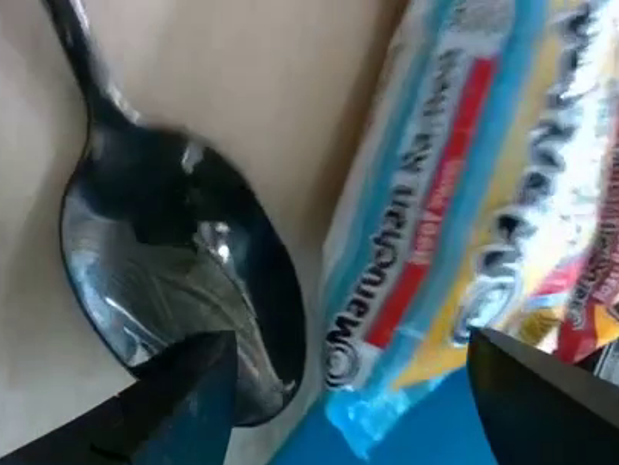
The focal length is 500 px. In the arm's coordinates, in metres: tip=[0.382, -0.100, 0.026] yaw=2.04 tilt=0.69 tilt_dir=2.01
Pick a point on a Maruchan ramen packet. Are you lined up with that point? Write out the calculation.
Maruchan ramen packet: pixel (443, 262)
Going straight down, the gripper lands at: (314, 330)
Gap right in the picture: about 0.021 m
Gap up in the picture: about 0.017 m
Picture right, in the arm's axes = (cos(yaw), sin(yaw)) = (cos(2.04), sin(2.04)) = (-0.452, 0.892)
Picture up, in the arm's axes = (-sin(yaw), cos(yaw)) = (-0.892, -0.452)
Move = gap right * picture right + gap up * picture up = 0.021 * (-0.452, 0.892) + 0.017 * (-0.892, -0.452) = (-0.025, 0.011) m
New position = tip + move = (0.382, -0.100) + (-0.025, 0.011) = (0.357, -0.089) m
Length of the move = sqrt((-0.025)^2 + 0.011^2) = 0.027 m
Lined up (within 0.02 m)? 0.027 >= 0.02, so no
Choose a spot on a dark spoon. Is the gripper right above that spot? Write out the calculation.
Dark spoon: pixel (182, 291)
Going straight down, the gripper lands at: (314, 330)
Gap right in the picture: about -0.028 m
Gap up in the picture: about 0.014 m
Picture right, in the arm's axes = (cos(yaw), sin(yaw)) = (cos(2.04), sin(2.04)) = (-0.452, 0.892)
Picture up, in the arm's axes = (-sin(yaw), cos(yaw)) = (-0.892, -0.452)
Move = gap right * picture right + gap up * picture up = -0.028 * (-0.452, 0.892) + 0.014 * (-0.892, -0.452) = (0.000, -0.031) m
New position = tip + move = (0.382, -0.100) + (0.000, -0.031) = (0.382, -0.131) m
Length of the move = sqrt(0.000^2 + (-0.031)^2) = 0.031 m
Lined up (within 0.02 m)? 0.031 >= 0.02, so no
